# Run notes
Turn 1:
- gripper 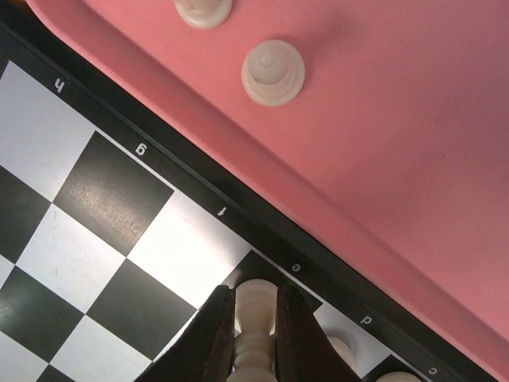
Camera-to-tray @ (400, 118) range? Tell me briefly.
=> 10.3 cm.
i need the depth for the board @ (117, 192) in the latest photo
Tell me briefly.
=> 10.5 cm or so.
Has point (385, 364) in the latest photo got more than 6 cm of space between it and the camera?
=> Yes.
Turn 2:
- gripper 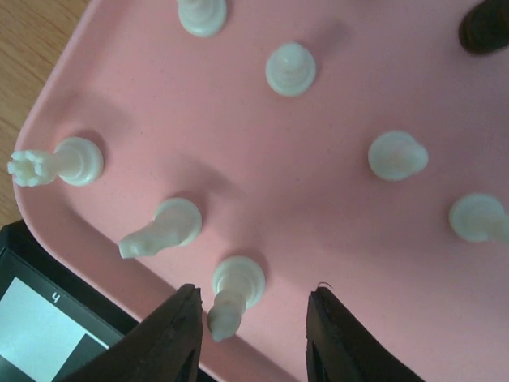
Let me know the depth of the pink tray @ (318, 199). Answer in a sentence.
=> The camera is 11.1 cm from the pink tray @ (318, 199).
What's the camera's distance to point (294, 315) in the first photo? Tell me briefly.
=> 7.2 cm or so.
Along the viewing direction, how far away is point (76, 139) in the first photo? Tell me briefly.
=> 10.2 cm from the camera.
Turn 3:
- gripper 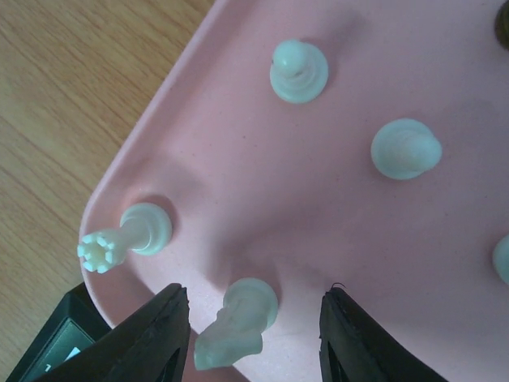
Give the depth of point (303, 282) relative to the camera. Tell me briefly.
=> Maybe 9.9 cm.
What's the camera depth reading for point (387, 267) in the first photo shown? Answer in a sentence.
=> The depth is 11.1 cm.
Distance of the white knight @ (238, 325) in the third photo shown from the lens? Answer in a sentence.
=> It's roughly 8.6 cm from the lens.
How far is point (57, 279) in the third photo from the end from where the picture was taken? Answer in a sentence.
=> The camera is 11.7 cm from point (57, 279) in the third photo from the end.
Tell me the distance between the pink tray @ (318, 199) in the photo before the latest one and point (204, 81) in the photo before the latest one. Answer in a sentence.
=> The distance is about 5.7 cm.
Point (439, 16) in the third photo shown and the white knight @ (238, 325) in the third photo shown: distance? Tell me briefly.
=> approx 9.6 cm
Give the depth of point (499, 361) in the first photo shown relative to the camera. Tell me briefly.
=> 11.5 cm from the camera.
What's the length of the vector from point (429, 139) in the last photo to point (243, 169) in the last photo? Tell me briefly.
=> Around 5.1 cm.
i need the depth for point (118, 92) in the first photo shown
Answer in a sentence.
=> It's about 9.7 cm away.
